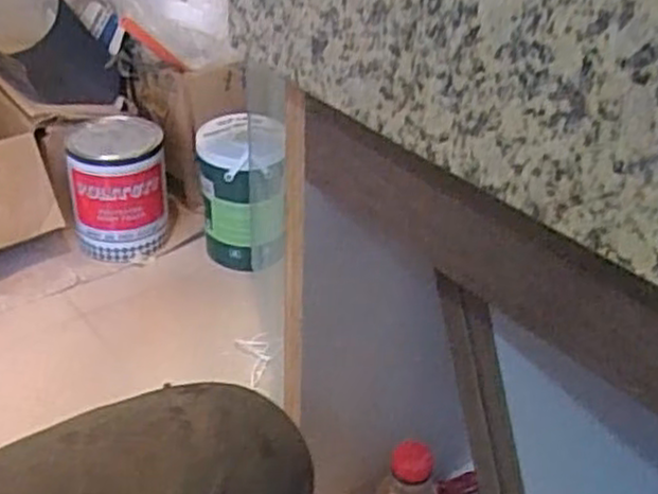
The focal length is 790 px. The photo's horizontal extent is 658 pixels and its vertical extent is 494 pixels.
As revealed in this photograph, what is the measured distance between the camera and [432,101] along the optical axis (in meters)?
0.318

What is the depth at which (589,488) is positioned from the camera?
56.5 centimetres

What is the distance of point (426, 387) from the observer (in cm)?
67.6

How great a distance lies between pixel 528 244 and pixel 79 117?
114.6 cm

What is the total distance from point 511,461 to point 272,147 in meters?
0.735

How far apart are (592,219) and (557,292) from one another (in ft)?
0.226

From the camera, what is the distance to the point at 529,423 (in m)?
0.549

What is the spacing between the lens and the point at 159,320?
4.123 feet

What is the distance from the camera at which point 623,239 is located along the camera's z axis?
0.269 m

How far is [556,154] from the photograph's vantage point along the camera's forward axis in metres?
0.279

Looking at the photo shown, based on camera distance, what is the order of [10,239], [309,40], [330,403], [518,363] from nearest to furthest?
1. [309,40]
2. [518,363]
3. [330,403]
4. [10,239]

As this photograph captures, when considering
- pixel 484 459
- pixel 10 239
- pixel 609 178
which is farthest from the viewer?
pixel 10 239

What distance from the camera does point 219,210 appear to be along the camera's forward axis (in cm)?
129.3

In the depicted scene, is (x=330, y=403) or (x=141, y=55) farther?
(x=141, y=55)

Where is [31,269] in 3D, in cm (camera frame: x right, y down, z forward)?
(-49.5, 3.8, 131.6)

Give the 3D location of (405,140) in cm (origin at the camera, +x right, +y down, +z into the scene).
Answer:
(3.2, -4.5, 33.8)

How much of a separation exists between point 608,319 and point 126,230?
1106 millimetres

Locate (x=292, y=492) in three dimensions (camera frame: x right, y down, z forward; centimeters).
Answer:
(-2.0, 13.4, 43.3)

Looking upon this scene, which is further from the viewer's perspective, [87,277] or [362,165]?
[87,277]

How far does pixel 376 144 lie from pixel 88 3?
1178 mm

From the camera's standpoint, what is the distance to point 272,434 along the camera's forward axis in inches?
17.58

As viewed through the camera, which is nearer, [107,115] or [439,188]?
[439,188]

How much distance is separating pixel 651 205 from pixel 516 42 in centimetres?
7.1
